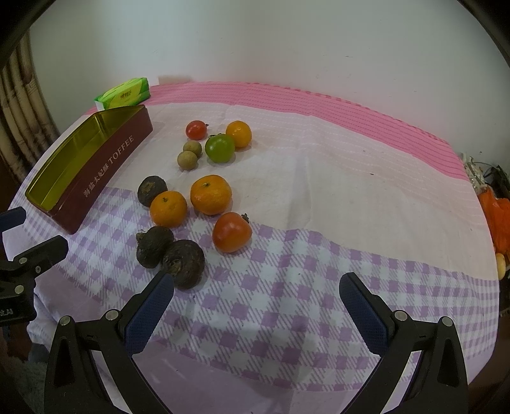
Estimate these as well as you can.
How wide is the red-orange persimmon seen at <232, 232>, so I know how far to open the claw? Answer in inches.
1.2 inches
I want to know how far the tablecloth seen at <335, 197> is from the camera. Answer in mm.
215 millimetres
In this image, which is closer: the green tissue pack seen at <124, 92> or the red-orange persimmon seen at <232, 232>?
the red-orange persimmon
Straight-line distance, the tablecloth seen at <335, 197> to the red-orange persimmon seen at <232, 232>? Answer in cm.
12.9 centimetres
